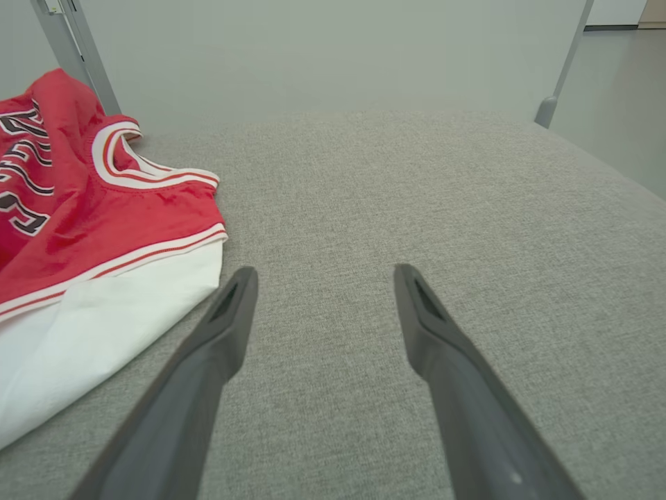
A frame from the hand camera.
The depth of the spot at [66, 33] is 540 mm.
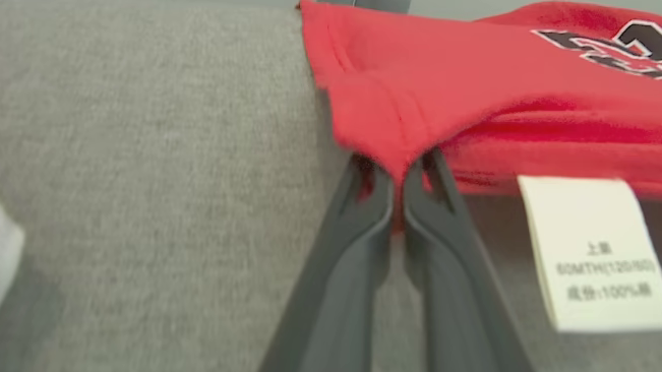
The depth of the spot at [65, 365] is 113 mm.
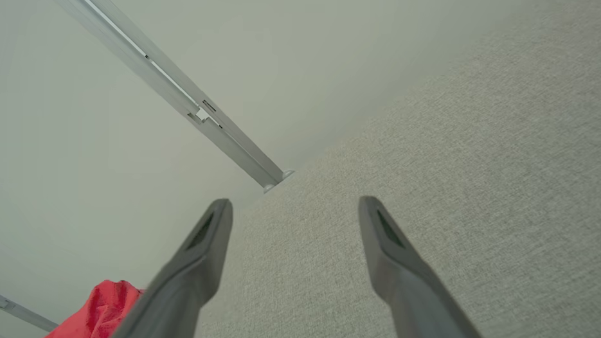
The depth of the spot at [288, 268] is 309 mm.
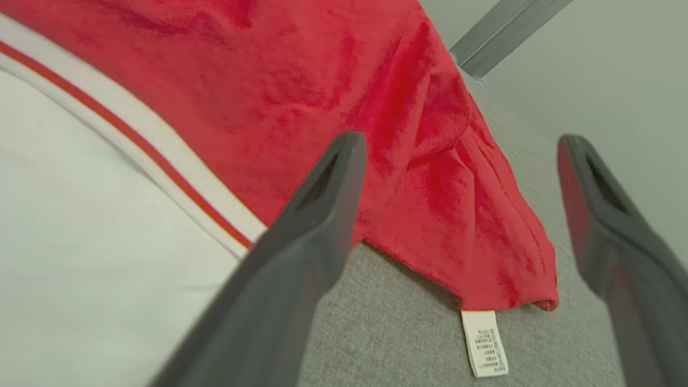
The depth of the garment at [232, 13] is 206 mm.
